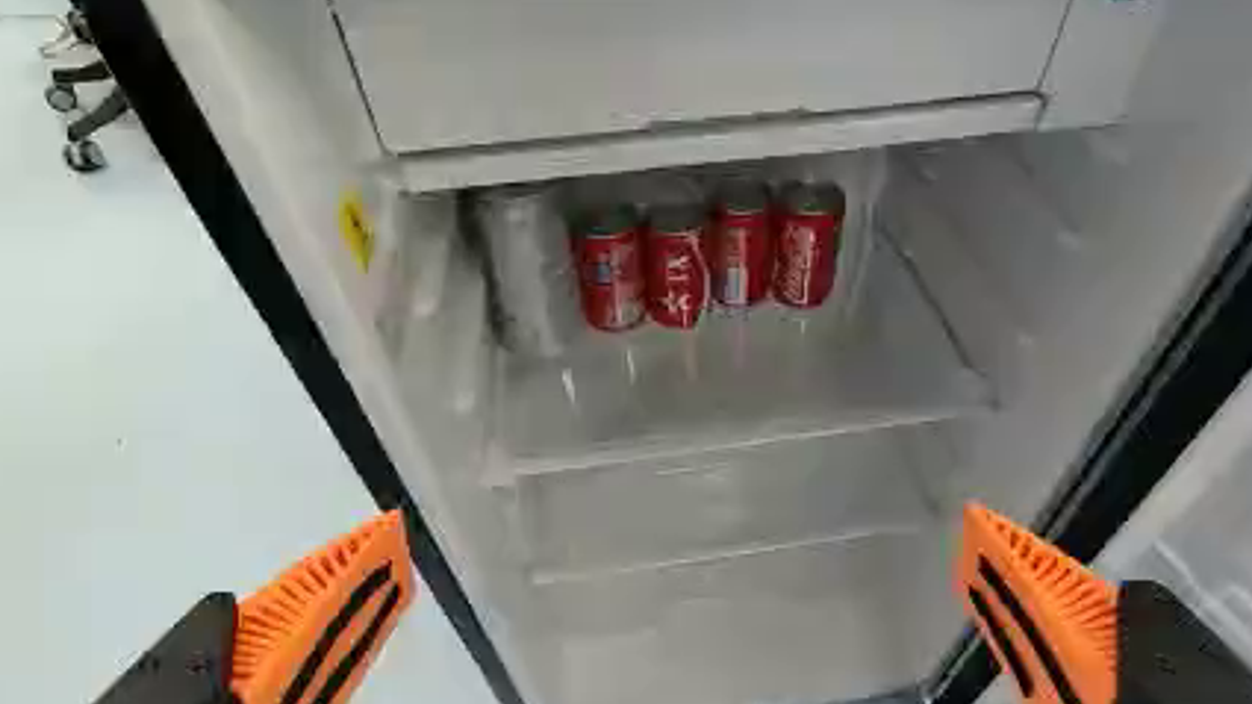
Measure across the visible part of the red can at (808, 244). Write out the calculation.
Actual size ~ 10.5 cm
Edge pixels: (805, 308), (812, 184)
Size in the image = sqrt((812 - 805)**2 + (308 - 184)**2) = 124 px
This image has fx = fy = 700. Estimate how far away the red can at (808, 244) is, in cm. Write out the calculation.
Depth = focal length * actual size / size in the image = 700 * 10.5 / 124 = 59.3 cm
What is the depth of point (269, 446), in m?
1.029
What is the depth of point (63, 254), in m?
1.359
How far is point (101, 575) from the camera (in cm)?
88.9
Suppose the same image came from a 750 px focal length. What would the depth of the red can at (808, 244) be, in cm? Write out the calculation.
Depth = focal length * actual size / size in the image = 750 * 10.5 / 124 = 63.5 cm
